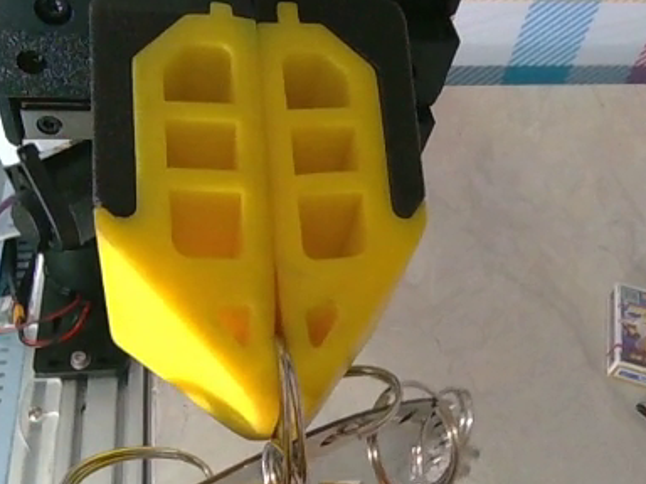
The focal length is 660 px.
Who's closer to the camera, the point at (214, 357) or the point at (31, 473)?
The point at (214, 357)
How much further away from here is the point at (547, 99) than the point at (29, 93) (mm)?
648 mm
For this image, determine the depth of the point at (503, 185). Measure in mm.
679 mm
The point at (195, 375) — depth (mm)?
99 mm
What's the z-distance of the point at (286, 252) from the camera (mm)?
96 mm
